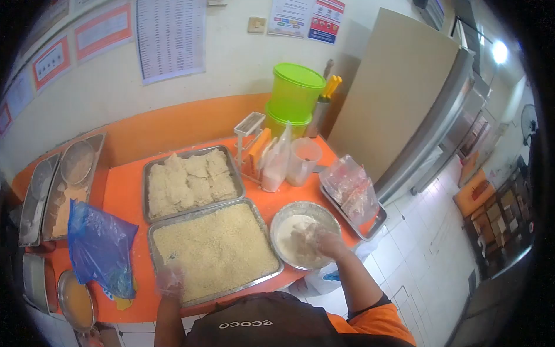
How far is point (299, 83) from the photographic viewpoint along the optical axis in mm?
575

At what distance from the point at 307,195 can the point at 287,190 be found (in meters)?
0.081

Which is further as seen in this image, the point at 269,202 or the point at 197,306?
the point at 269,202

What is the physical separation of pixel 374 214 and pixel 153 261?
81.5 centimetres

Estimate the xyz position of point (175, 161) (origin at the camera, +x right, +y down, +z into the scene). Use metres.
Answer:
(-0.404, -0.049, 0.636)

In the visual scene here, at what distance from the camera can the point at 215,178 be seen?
2.022ft

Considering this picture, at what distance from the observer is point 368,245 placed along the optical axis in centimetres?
77.4

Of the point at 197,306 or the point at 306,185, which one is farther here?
the point at 306,185

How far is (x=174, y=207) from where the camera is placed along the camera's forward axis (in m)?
0.519

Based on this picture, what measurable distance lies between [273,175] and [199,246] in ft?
1.160

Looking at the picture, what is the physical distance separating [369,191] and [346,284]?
1.218 feet

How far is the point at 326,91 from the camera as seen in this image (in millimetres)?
765

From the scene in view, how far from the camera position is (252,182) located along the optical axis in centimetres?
70.5

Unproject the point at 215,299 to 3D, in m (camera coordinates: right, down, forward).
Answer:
(-0.156, 0.332, 0.367)

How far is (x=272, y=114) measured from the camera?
0.696m

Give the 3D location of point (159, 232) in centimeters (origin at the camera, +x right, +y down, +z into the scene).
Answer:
(-38.5, 19.5, 47.8)

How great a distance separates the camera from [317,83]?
60.8 cm

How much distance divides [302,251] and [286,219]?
0.437ft

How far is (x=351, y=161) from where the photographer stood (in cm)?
65.2

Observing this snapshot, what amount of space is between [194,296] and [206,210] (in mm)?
283
